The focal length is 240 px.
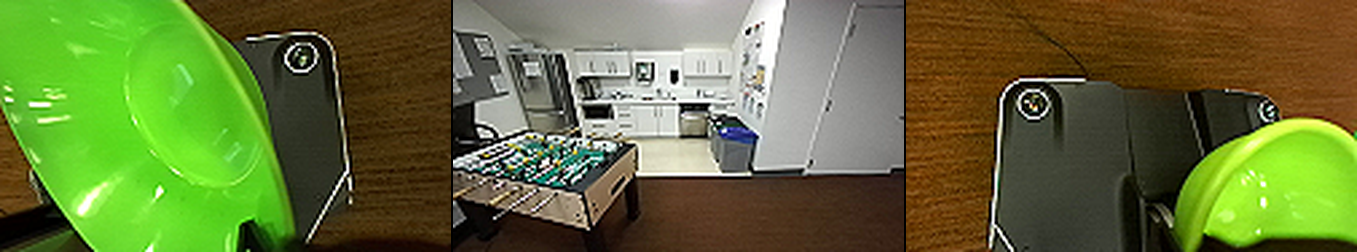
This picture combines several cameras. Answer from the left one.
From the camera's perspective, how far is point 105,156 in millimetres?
185

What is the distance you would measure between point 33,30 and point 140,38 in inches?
2.63

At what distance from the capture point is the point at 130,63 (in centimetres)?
17.2

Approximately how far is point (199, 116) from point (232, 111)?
25 mm

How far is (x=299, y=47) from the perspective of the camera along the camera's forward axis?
0.43 m

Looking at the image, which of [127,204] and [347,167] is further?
[347,167]

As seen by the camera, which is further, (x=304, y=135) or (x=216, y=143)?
(x=304, y=135)

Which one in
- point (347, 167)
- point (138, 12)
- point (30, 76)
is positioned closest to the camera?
point (138, 12)

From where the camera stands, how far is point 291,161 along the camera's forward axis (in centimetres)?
40.8

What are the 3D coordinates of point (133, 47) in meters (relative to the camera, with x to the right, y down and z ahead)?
(-0.063, -0.054, 0.165)

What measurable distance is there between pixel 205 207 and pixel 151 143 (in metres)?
0.06

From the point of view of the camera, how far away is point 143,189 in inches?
7.37

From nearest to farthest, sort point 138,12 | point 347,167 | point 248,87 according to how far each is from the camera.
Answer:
point 248,87
point 138,12
point 347,167

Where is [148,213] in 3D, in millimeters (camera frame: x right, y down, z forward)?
(-57, 66, 183)

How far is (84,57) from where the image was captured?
167 millimetres

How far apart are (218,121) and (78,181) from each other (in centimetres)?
11.7

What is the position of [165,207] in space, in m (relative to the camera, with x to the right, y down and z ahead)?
(-0.045, 0.062, 0.184)

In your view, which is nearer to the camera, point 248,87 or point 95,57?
point 248,87

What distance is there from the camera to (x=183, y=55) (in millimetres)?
159

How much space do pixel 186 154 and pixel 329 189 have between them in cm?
29.4

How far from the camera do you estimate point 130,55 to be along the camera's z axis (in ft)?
0.55

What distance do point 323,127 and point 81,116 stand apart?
35.3cm

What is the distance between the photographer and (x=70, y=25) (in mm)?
154
